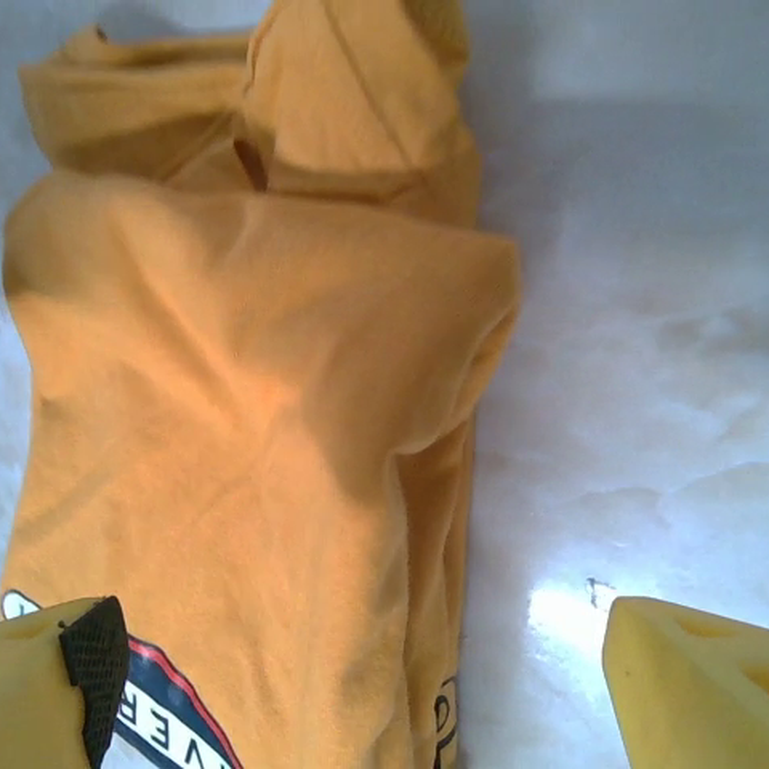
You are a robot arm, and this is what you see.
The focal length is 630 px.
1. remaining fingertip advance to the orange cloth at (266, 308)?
About 6.0 cm.
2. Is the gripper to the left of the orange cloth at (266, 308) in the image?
No.
